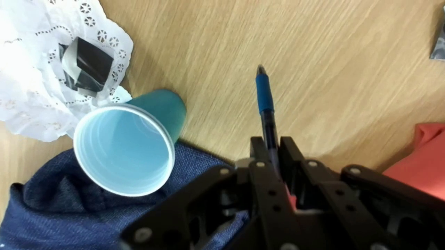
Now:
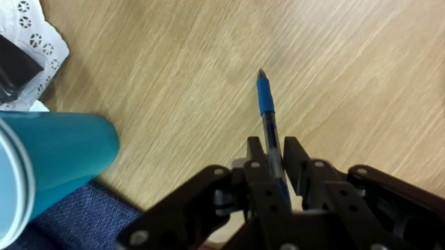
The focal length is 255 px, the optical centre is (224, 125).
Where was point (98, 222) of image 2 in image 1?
[179, 166]
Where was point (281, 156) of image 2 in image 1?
moved
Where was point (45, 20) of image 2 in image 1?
[106, 17]
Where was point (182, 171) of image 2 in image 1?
[236, 121]
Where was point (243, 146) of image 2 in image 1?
[281, 97]
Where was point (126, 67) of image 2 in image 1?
[182, 49]
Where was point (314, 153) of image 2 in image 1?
[333, 95]
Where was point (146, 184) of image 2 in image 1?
[210, 135]
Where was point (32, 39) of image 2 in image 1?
[98, 35]
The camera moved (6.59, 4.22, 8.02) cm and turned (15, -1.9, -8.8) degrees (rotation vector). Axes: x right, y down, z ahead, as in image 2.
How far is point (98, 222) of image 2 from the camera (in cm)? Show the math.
Same point in image 1: (179, 166)
Lens distortion: small
With the camera's turn undone = (179, 166) rotated by (-15, 1.9, 8.8) degrees = (173, 231)
Shift in x = 173 - 98 = 75 px
Pixels from centre = 173 - 224 = -51 px
Depth = (focal length * move right - pixels from centre * move ahead) / shift = (255 * 6.59 - (-51) * 8.02) / 75 = (1680.45 - (-409.02)) / 75 = 2089.47 / 75 = 27.9 cm
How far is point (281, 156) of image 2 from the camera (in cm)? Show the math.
Same point in image 1: it moved, so can't triangulate
Estimated depth ~ 16.7 cm
